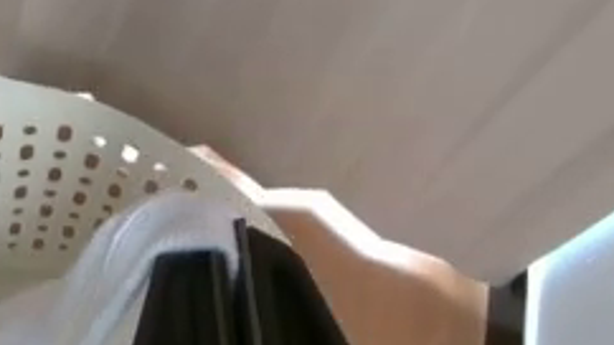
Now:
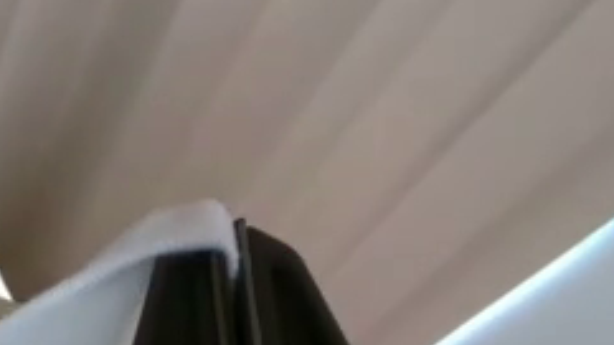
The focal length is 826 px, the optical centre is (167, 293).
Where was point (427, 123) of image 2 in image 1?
out of view
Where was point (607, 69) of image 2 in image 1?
out of view
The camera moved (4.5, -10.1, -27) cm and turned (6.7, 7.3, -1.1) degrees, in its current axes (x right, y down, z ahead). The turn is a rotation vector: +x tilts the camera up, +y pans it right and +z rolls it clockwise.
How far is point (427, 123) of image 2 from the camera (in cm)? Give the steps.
In image 1: out of view, so can't triangulate
Depth by eye ≈ 99.4 cm
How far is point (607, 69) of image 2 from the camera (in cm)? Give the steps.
In image 1: out of view, so can't triangulate
Depth by eye ≈ 88.8 cm
